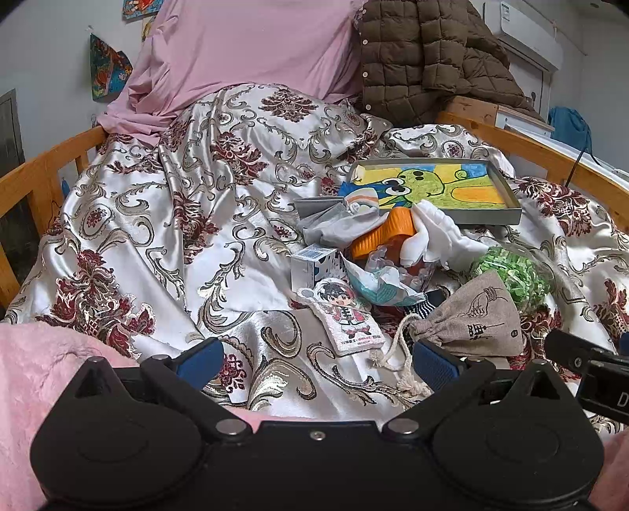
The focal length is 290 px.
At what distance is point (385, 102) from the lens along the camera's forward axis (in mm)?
918

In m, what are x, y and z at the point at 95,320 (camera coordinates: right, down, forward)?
(-0.210, 0.047, 0.214)

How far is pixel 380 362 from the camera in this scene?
0.267 m

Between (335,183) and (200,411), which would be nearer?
(200,411)

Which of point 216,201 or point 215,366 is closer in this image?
point 215,366

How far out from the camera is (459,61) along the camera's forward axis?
70.0cm

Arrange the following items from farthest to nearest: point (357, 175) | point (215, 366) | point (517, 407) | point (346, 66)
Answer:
point (346, 66) > point (357, 175) > point (215, 366) > point (517, 407)

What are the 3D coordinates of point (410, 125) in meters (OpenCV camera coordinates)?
(0.332, -0.528, 0.939)

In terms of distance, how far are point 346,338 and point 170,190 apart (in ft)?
1.257

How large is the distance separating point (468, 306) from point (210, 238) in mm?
378

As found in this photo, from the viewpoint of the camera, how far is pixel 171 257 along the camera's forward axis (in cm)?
33.5

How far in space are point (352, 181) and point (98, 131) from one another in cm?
79.8

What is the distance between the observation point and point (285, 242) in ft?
1.502

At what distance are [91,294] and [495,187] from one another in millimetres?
762

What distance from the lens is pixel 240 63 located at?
1098 mm

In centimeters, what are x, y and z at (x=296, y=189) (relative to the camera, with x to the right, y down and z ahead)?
(-5.0, -18.4, 64.0)

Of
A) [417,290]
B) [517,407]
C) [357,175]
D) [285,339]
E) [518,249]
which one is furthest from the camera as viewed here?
[357,175]

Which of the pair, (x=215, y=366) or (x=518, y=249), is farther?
(x=518, y=249)

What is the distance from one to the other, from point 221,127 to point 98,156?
14.73 inches

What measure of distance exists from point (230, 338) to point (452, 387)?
23.6 centimetres

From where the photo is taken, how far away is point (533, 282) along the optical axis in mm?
330

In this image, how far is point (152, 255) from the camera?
32.1cm

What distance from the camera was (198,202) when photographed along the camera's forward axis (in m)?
0.495
